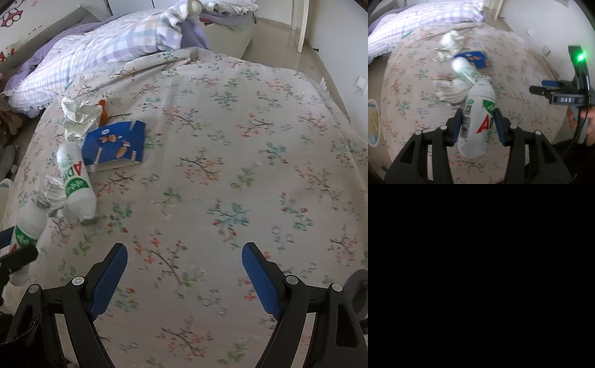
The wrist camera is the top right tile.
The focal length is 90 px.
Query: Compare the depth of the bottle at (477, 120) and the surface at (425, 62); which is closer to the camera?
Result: The bottle at (477, 120)
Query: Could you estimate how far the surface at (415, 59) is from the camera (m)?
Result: Around 0.224 metres
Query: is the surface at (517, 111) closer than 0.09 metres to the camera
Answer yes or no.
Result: No
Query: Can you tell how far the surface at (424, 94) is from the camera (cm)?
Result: Around 18.2 centimetres
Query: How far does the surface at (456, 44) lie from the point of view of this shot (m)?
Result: Around 0.203 metres
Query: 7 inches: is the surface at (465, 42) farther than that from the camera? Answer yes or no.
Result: Yes
